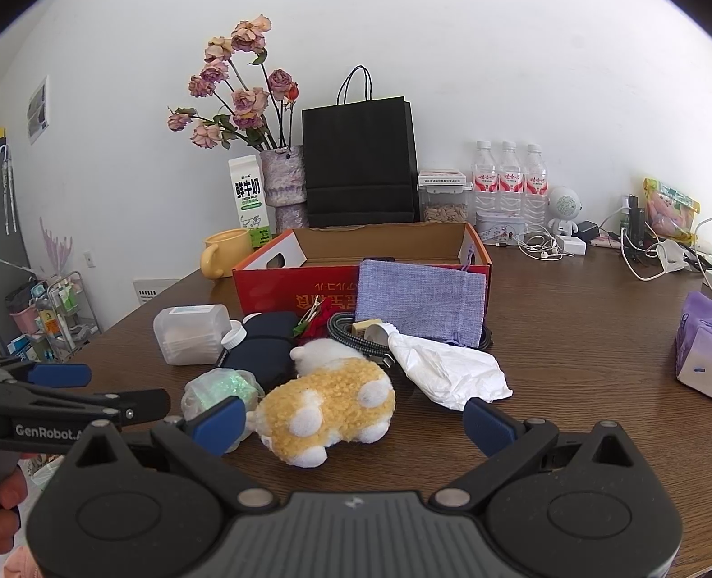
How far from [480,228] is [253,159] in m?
0.563

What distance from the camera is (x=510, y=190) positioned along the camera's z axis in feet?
2.288

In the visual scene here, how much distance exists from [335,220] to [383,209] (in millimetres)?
121

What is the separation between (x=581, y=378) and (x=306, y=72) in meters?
0.908

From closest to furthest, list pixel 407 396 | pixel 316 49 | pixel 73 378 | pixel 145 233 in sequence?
pixel 73 378
pixel 407 396
pixel 316 49
pixel 145 233

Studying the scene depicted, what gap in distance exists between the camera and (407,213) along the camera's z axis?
737 mm

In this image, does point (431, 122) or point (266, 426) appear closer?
point (266, 426)

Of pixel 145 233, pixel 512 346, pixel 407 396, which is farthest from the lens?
pixel 145 233

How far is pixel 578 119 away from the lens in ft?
2.012

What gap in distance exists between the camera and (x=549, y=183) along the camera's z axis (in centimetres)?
70.2

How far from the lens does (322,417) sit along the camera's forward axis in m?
0.203

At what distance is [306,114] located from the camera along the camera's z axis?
2.360 ft

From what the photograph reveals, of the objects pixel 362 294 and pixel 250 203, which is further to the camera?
pixel 250 203

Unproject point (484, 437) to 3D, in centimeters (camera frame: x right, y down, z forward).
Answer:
(4.5, 5.1, 10.3)

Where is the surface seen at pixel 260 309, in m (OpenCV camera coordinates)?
(-0.131, 0.027, 0.448)

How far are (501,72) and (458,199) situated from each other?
36.5 centimetres

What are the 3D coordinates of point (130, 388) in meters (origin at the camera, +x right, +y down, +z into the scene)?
(-0.269, 0.112, 0.320)

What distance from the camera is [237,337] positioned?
33.7 cm

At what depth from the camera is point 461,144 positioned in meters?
0.738

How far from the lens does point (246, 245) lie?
0.646m

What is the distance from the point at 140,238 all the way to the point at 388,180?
1065mm

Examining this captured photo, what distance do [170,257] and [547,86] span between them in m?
1.355
